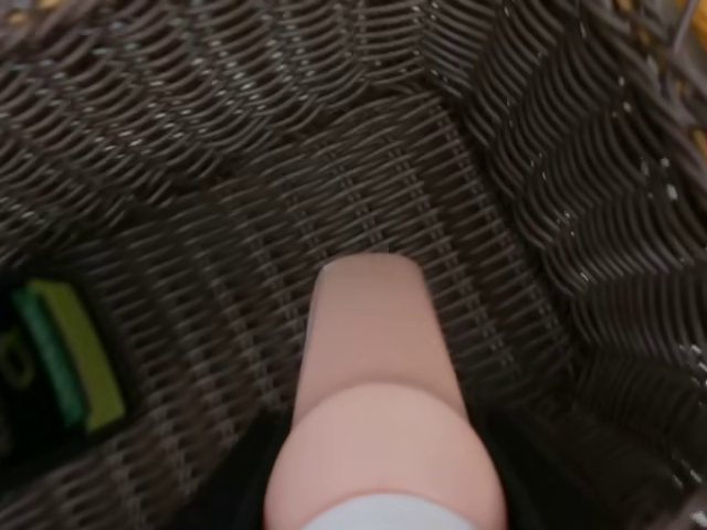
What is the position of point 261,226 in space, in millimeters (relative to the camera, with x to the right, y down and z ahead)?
(-34, -13, 251)

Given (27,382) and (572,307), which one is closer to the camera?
(27,382)

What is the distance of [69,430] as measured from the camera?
0.195 metres

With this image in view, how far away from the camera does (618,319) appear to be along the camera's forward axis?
8.19 inches

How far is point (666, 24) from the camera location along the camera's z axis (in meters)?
0.155

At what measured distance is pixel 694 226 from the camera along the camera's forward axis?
0.521ft

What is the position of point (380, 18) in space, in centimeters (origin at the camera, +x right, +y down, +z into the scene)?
(0.9, -7.7, 21.3)

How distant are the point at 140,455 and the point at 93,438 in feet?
0.140

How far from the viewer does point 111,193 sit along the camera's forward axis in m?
0.244

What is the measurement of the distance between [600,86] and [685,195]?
3.6cm

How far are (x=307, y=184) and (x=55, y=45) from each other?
0.097 meters

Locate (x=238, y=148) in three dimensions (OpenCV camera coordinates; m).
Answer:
(-0.042, -0.041, 0.245)

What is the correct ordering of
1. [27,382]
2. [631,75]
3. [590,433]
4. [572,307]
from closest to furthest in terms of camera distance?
[631,75] < [27,382] < [590,433] < [572,307]

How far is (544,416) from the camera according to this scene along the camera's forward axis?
0.231 metres

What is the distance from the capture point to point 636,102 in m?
0.164

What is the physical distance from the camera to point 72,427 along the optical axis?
197 millimetres

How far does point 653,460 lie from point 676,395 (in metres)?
0.019

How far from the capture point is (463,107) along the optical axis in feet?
0.788

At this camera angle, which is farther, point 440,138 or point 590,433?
point 440,138

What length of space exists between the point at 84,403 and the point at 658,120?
0.179 m

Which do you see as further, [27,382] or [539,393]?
[539,393]

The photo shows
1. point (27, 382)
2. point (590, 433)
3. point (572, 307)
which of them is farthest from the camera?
point (572, 307)

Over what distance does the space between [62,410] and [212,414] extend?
6.5 centimetres
